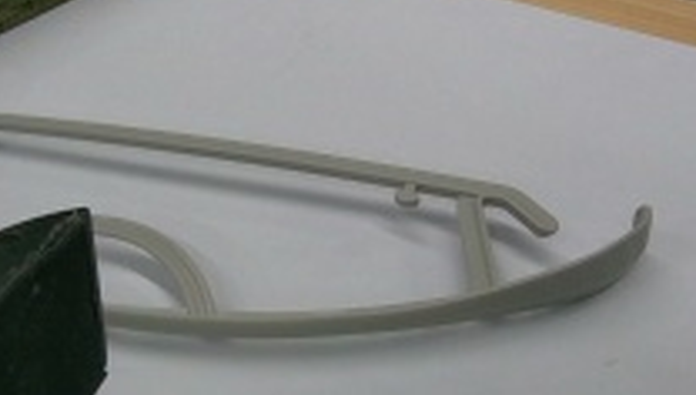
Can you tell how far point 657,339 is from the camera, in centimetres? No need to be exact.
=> About 25 centimetres.
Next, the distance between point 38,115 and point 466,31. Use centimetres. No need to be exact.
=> About 24 centimetres.
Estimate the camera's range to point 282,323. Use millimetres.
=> About 259 millimetres.
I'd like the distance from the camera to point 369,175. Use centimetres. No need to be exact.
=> About 32 centimetres.
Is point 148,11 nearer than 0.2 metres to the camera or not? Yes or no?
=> No.
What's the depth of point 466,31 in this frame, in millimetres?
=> About 422 millimetres.
